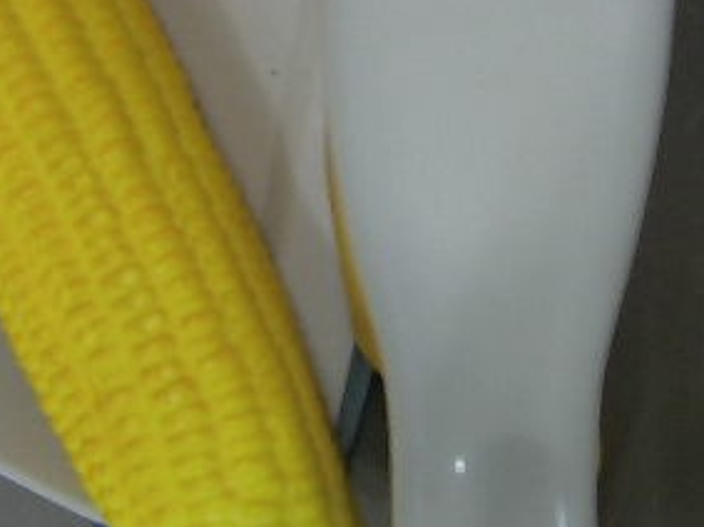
**Report the depth value at the surface at (541, 386). Reply in plain English.**
It's roughly 12.0 cm from the lens.

**Report the depth value at the surface at (697, 483). Reply in plain English.**
It's roughly 18.7 cm from the lens.

**Report the depth value at the surface at (409, 381). Reply in plain English.**
It's roughly 12.3 cm from the lens.

